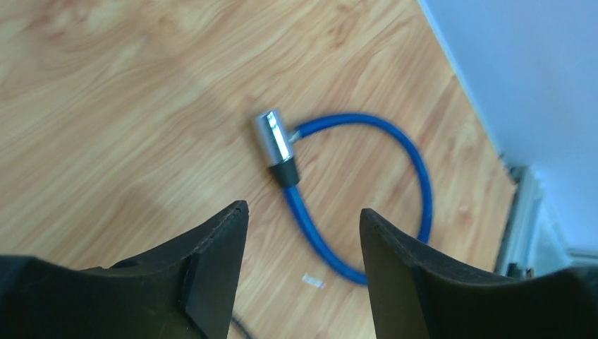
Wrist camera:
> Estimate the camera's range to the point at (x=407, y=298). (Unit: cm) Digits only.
7.8
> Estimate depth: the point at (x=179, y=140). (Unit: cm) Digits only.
21.0
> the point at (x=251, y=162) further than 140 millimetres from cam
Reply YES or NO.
YES.
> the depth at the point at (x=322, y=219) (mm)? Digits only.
281
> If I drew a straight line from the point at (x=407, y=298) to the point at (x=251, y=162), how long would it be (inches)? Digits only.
7.2
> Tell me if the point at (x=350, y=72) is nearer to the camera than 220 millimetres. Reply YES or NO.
NO.
